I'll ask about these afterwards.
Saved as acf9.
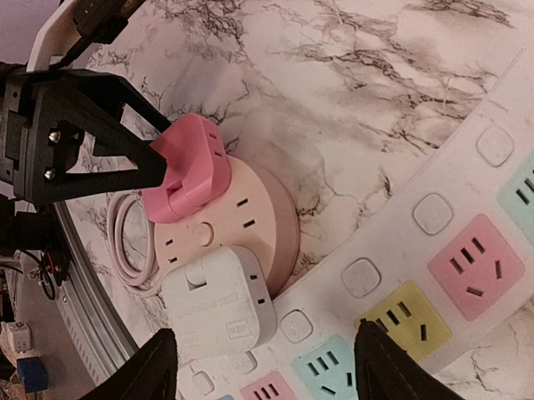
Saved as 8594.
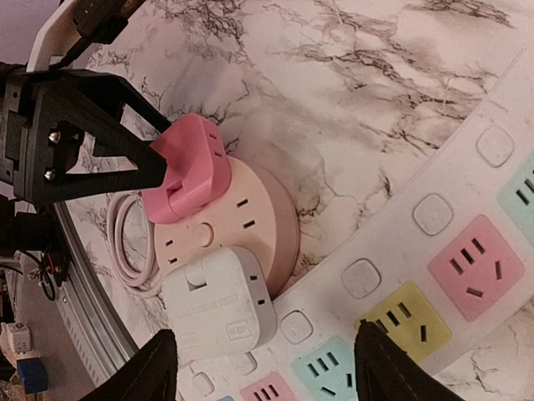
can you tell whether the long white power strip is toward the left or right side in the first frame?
right
